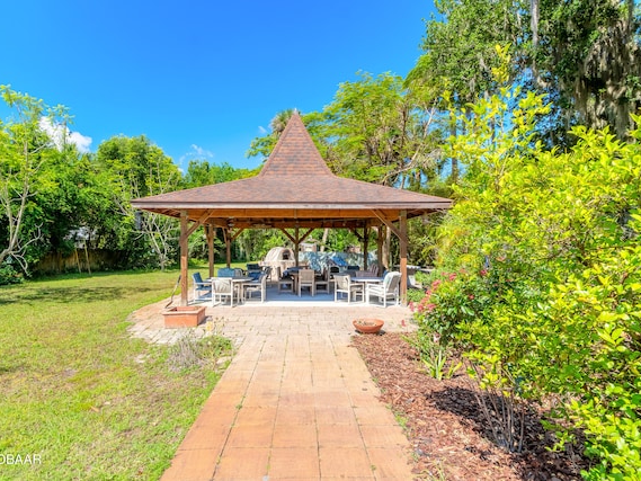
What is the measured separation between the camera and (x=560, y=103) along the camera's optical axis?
590 inches

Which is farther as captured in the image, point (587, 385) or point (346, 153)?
point (346, 153)

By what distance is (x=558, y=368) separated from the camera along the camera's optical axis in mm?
1817

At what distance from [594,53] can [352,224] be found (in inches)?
467

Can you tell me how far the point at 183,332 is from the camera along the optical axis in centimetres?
681

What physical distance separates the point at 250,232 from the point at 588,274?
29.6 meters

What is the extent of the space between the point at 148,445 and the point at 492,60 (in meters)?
18.7

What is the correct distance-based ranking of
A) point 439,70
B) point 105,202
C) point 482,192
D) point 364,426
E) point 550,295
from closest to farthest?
point 550,295 < point 482,192 < point 364,426 < point 439,70 < point 105,202

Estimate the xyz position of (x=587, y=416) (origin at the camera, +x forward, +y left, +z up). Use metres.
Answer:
(1.54, -1.26, -0.83)

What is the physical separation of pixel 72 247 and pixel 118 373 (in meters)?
18.1

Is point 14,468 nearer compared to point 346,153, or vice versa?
point 14,468

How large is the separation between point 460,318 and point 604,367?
1.79 meters

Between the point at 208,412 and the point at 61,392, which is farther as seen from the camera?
the point at 61,392

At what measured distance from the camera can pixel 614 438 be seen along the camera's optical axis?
1409mm

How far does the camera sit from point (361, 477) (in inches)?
101

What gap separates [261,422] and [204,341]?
10.0 ft

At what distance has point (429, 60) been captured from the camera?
56.2 feet

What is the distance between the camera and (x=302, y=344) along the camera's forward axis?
6091mm

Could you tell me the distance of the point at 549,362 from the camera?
197 centimetres

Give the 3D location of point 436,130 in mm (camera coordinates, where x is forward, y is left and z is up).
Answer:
(16754, -6032, 5776)

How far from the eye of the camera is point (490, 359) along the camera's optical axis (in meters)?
2.28

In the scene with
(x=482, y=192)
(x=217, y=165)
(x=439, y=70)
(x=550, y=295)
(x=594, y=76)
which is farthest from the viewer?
(x=217, y=165)

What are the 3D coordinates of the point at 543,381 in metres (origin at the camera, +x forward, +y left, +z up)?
(2.05, -1.41, -0.89)
